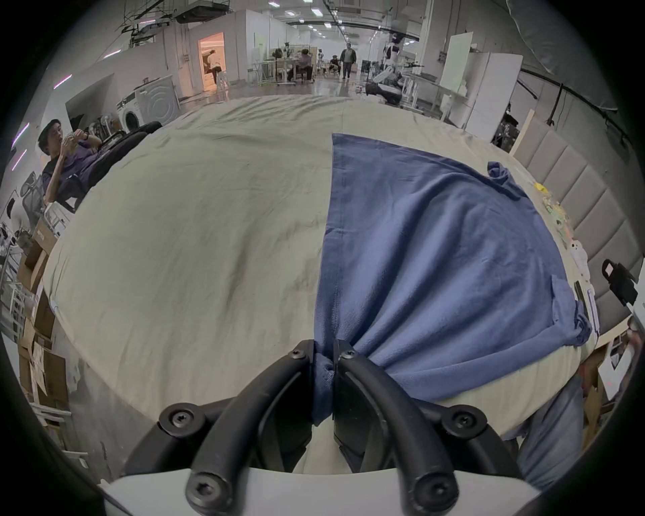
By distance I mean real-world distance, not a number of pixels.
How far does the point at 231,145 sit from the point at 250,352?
41.2cm

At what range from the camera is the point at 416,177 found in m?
0.301

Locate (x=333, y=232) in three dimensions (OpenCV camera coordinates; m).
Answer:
(0.012, -0.030, 0.217)

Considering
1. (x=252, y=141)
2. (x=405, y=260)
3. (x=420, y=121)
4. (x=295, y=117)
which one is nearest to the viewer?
(x=405, y=260)

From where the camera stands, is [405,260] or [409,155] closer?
[405,260]

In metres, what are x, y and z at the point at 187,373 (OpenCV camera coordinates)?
(-0.122, 0.104, 0.124)

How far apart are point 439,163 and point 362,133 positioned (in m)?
0.199

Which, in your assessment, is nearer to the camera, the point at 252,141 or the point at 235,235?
the point at 235,235

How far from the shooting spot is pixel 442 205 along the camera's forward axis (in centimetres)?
25.7

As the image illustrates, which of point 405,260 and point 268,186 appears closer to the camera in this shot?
point 405,260

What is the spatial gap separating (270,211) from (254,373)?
18.4 cm

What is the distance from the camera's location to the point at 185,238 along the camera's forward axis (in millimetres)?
204

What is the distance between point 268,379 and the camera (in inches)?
2.65

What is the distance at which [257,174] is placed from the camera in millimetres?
278

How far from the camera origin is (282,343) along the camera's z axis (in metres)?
0.151

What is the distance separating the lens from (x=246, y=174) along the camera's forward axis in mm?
280

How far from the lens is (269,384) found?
0.064 metres

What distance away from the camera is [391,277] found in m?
0.181

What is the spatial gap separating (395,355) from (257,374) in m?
0.115

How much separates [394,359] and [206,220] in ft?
0.873

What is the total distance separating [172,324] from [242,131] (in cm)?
46.2

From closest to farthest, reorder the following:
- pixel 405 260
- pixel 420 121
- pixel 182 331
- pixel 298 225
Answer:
1. pixel 182 331
2. pixel 405 260
3. pixel 298 225
4. pixel 420 121

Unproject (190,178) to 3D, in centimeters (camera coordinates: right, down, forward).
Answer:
(-24.3, -14.8, 27.7)
